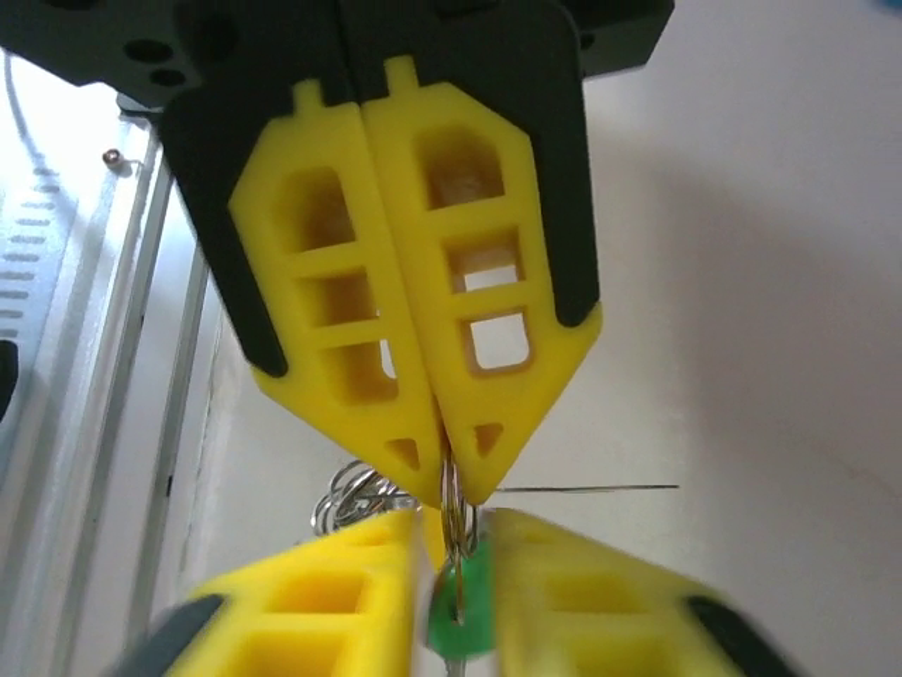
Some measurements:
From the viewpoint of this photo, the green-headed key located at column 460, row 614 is 9.4 cm away.
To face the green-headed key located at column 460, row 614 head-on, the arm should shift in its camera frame down.
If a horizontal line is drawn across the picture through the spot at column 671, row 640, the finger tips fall above it.
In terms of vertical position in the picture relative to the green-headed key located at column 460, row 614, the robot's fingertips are further up.
